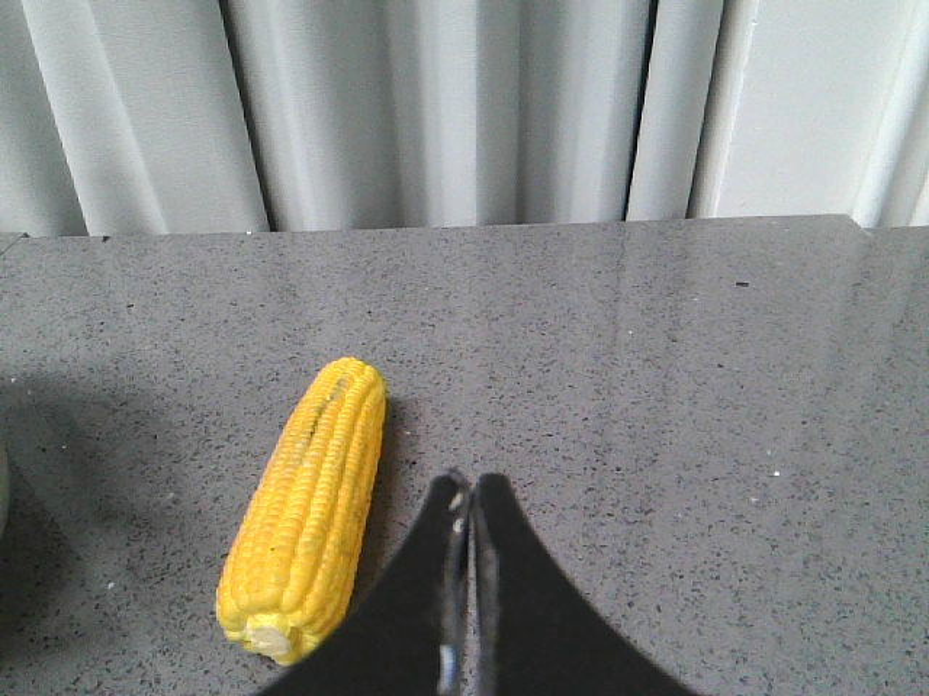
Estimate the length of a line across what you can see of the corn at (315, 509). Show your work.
True span ≈ 4.7 cm
Opposite edges: (256, 490), (363, 526)
Span in the image = √((363 - 256)² + (526 - 490)²) = 113 px
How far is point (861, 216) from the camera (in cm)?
59.1
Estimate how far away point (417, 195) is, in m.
0.618
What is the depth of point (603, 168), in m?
0.587
